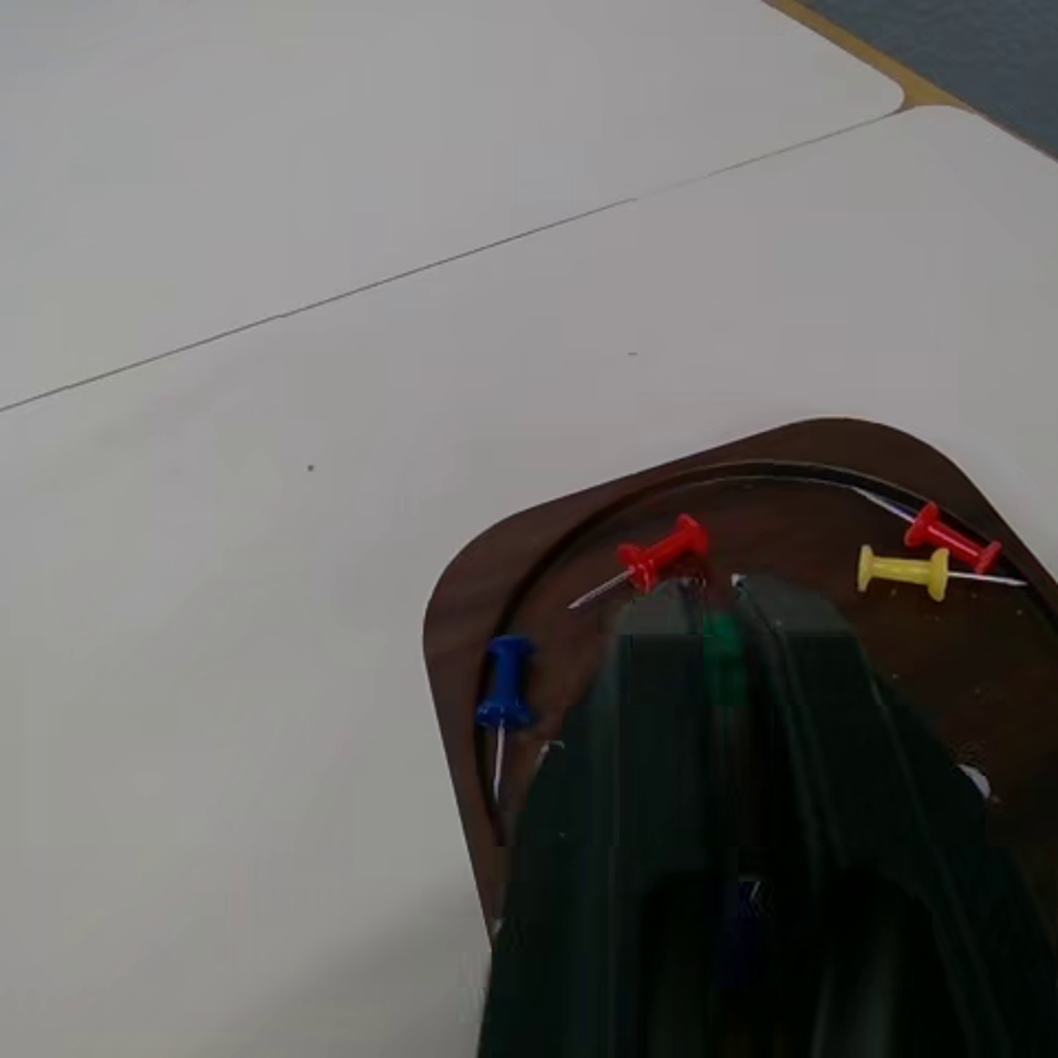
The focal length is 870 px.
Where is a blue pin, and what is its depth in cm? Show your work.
Position in the image: (503, 710)
Edge pixels: (504, 728), (507, 636)
Apparent size = sqrt((507 - 504)^2 + (728 - 636)^2) = 92 px
Physical size: about 1.9 cm
Depth = focal length * physical size / apparent size = 870 * 1.9 / 92 = 18.0 cm
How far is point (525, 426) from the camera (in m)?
0.23
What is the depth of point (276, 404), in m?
0.24
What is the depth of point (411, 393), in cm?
24.3
